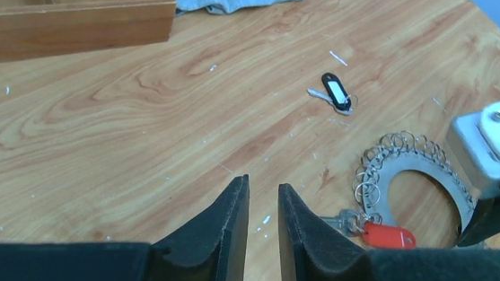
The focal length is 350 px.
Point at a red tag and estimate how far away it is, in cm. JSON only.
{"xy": [378, 235], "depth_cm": 30.3}
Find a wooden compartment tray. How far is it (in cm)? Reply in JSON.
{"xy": [57, 11], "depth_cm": 24.7}
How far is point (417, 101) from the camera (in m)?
0.43
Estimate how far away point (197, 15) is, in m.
0.36
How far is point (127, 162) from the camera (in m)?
0.27
